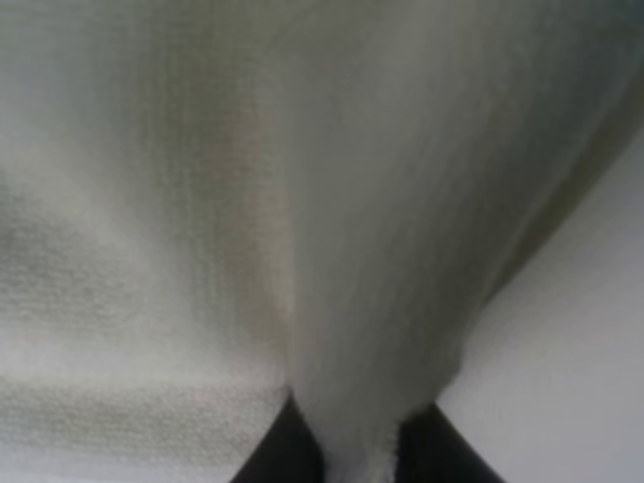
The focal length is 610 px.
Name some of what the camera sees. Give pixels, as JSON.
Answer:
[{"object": "cloth", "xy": [352, 302]}]

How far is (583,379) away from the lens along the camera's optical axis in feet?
0.40

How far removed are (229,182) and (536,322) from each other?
62 mm

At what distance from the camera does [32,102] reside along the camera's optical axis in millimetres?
93

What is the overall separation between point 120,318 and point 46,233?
2.0cm

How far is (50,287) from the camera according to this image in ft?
0.36

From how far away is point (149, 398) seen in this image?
0.397 feet

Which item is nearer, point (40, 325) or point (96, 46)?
point (96, 46)

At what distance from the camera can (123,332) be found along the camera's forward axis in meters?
0.11

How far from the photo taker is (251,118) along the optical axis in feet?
0.32

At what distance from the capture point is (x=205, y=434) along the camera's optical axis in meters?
0.12

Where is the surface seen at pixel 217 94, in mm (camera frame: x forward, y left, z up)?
(95, 16, 22)

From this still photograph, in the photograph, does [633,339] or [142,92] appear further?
[633,339]

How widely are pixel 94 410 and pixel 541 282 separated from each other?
0.09 m

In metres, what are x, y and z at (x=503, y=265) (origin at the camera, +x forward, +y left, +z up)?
(0.109, -0.032, -0.005)

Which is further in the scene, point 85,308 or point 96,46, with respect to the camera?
point 85,308

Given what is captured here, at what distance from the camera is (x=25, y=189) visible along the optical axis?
100 mm
